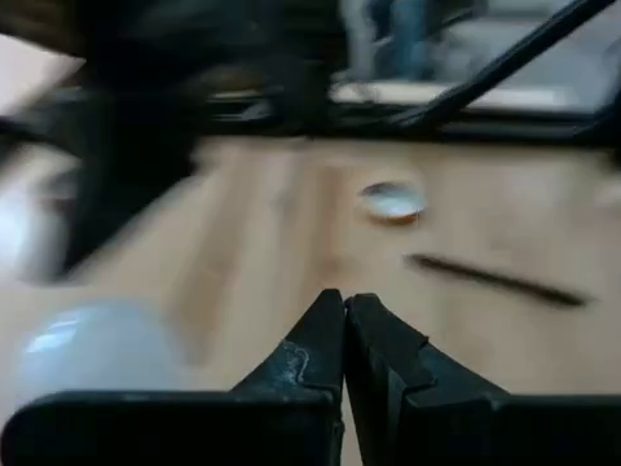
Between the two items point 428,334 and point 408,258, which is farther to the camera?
point 408,258

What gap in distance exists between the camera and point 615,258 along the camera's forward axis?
37.2 centimetres

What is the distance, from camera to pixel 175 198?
43.4cm

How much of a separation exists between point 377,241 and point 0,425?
30.8 cm

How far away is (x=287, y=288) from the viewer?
0.34 metres

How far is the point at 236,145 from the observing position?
51.4 cm

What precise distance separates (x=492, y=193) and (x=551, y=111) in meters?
0.19

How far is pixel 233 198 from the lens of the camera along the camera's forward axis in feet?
1.43

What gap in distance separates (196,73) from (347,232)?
0.26 metres

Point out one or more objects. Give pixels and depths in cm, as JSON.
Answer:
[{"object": "bulb", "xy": [91, 350], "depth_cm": 29.1}]

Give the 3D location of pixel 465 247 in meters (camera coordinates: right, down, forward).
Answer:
(0.140, 0.014, 0.381)

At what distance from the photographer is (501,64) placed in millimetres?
451

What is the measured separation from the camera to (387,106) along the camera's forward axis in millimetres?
542

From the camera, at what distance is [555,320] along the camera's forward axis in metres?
0.32

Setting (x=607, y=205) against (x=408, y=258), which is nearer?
(x=408, y=258)

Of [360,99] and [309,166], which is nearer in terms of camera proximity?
[309,166]

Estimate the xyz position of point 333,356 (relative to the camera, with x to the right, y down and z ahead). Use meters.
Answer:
(0.004, 0.020, 0.069)

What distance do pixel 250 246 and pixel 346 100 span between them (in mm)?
270
